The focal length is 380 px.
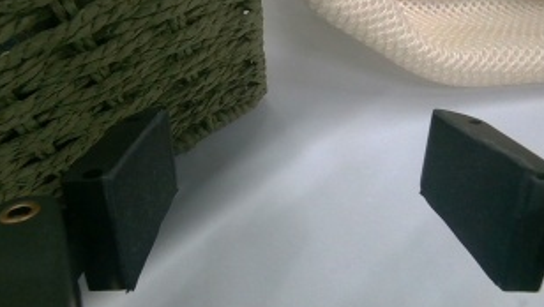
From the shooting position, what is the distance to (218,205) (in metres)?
0.143

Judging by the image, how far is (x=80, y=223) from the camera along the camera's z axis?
7.4cm

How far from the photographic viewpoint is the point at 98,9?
0.089m

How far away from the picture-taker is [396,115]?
6.58 inches

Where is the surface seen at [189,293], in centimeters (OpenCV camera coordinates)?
(-2.7, 4.6, 12.8)

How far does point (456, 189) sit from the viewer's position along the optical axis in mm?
91

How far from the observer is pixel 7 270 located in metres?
0.059

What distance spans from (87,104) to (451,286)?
0.130 meters

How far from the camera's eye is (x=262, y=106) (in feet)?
0.549

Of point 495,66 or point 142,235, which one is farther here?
point 495,66

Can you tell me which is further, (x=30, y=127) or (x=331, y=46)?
(x=331, y=46)

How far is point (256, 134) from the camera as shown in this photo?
0.160 m

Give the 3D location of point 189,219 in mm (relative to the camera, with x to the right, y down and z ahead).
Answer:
(-30, 24, 140)

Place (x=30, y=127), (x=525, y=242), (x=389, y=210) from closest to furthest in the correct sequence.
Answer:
(x=525, y=242)
(x=30, y=127)
(x=389, y=210)

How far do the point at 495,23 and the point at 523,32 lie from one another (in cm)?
1.3

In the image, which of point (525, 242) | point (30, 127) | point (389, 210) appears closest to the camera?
point (525, 242)

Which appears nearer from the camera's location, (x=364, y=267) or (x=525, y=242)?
(x=525, y=242)

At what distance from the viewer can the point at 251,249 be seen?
0.445ft

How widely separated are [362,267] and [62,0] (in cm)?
11.8

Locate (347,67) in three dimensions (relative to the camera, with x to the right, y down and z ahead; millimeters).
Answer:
(36, -41, 180)

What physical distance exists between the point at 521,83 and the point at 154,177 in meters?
0.171

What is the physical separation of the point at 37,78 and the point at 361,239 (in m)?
0.112
